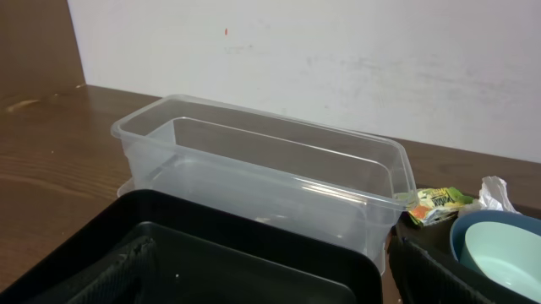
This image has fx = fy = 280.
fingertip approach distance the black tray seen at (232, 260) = 0.135 m.
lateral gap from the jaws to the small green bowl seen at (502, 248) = Right 0.258 m.
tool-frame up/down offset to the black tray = Down 0.154 m.
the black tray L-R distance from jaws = Left 0.041 m.
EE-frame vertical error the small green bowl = Down 0.159 m.
